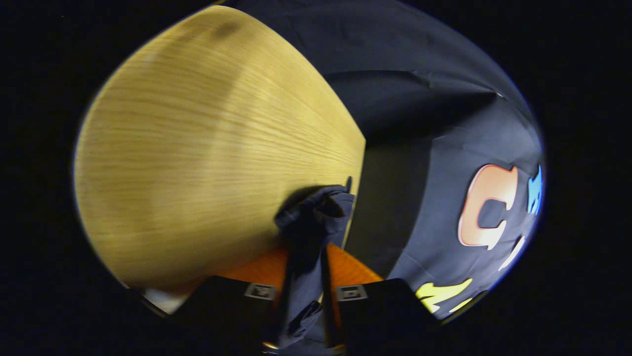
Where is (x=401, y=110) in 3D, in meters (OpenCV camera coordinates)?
(0.269, -0.247, 0.396)

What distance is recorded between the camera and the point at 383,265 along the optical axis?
421mm

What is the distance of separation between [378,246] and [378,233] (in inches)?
2.12

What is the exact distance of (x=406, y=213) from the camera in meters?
0.398

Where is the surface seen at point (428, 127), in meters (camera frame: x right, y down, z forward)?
(0.333, -0.176, 0.355)

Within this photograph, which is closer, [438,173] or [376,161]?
[438,173]

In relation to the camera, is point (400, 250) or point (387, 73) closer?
point (387, 73)

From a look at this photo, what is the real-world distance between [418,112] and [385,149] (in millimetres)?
178

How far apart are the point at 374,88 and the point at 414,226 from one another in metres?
0.491

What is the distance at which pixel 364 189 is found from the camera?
48.5cm

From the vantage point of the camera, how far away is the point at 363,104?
44.3 cm

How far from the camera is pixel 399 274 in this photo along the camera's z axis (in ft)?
1.274

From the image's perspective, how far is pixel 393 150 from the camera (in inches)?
16.76

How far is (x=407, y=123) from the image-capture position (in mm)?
394

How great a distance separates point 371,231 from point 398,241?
9.5 centimetres

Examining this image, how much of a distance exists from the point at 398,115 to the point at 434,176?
23.5 centimetres

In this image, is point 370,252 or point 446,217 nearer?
point 446,217

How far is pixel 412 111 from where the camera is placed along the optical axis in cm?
37.8

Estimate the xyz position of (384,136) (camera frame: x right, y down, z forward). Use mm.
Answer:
(215, -156, 443)

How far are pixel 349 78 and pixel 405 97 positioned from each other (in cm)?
18.6

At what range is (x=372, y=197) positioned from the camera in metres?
0.465
